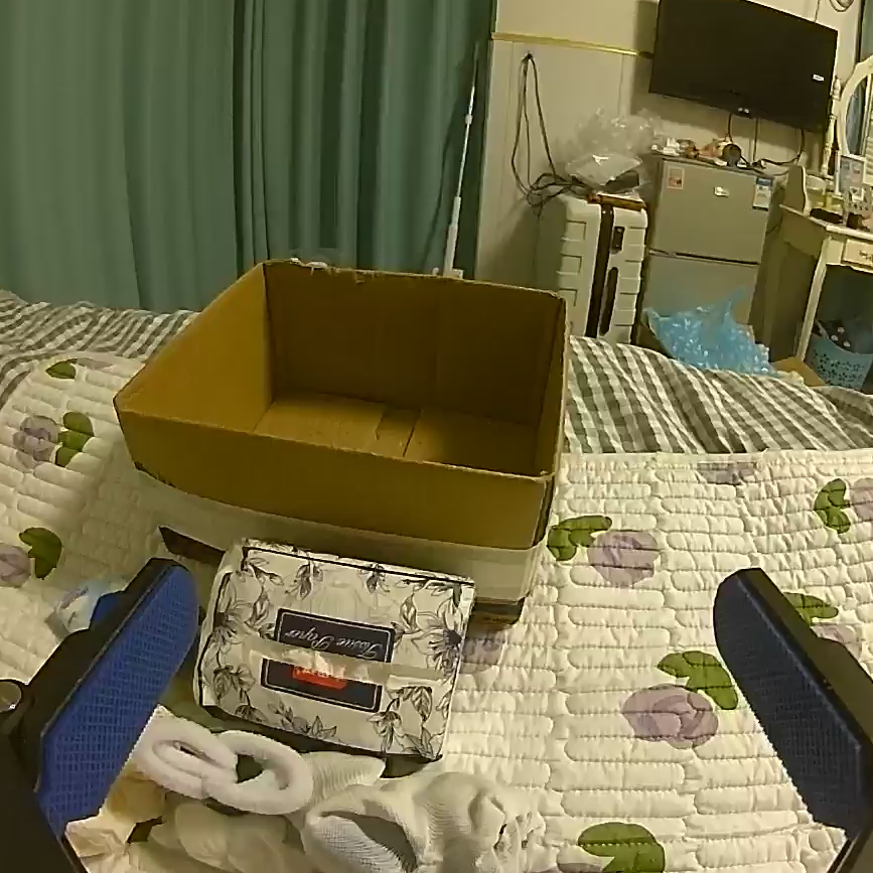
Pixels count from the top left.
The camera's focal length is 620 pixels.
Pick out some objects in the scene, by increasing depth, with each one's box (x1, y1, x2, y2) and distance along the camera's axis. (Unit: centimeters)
white sock: [293, 751, 386, 828]; 21.1 cm
tissue pack: [194, 540, 474, 760]; 24.1 cm
brown cardboard box: [116, 261, 567, 552]; 46.5 cm
gray refrigerator: [641, 157, 774, 322]; 177.9 cm

